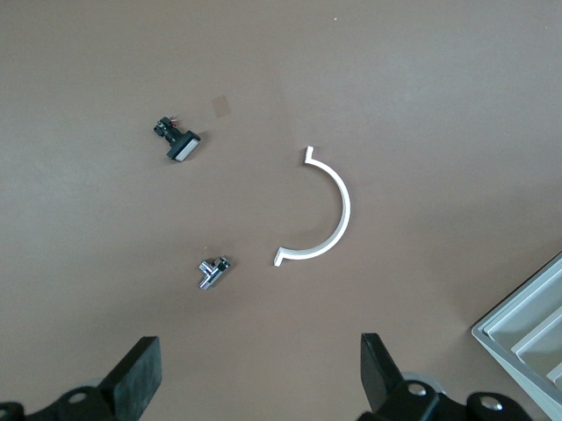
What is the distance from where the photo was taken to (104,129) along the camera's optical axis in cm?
52.1

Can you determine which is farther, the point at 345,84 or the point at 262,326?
the point at 262,326

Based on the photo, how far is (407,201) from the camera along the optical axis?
1.803 ft

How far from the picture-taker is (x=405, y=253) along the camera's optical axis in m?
0.563

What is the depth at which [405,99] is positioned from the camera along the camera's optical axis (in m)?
0.526

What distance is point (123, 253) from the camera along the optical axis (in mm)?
551

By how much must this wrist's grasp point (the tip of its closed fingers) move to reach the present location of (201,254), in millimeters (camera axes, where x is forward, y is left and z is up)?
(390, 124, -4)

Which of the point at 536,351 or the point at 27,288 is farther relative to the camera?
the point at 27,288

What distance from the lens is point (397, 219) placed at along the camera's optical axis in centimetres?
55.4

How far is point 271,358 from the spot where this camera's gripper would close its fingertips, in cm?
46.0

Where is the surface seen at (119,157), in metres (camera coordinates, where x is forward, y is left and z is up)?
(0.528, 0.256, 0.089)

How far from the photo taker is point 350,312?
1.889ft

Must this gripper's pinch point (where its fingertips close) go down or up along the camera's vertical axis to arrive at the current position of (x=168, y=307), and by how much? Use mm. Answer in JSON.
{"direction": "down", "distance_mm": 93}

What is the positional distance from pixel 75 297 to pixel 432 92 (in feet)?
2.181

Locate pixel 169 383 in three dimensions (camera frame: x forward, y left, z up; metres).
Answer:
(0.587, 0.199, -0.294)

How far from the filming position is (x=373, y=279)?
0.568 m

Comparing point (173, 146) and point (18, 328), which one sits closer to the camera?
point (173, 146)

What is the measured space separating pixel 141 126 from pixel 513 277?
658 millimetres

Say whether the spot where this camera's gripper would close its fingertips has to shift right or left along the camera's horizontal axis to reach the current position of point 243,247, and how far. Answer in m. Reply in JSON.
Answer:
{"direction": "left", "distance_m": 0.055}

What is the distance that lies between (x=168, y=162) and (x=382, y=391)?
489 mm

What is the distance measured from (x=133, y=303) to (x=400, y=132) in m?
0.516

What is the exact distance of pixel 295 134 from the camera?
0.530 meters

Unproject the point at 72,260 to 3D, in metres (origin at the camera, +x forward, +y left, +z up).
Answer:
(0.551, 0.345, -0.076)

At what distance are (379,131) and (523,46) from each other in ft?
0.831

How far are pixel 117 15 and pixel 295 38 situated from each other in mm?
266
